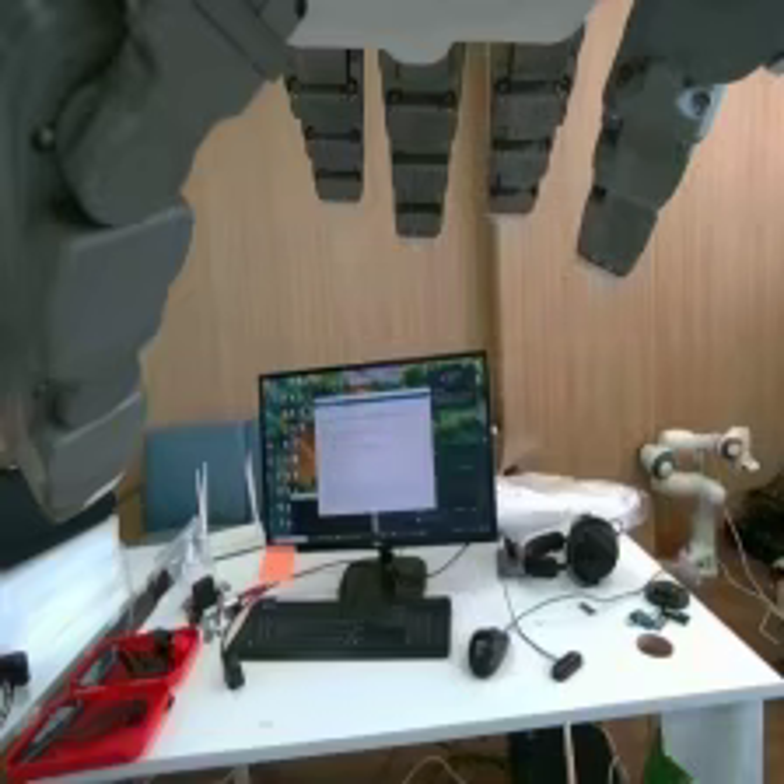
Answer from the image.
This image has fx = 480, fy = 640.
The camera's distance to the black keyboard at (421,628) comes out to 94.6cm.
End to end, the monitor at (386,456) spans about 53.2cm.
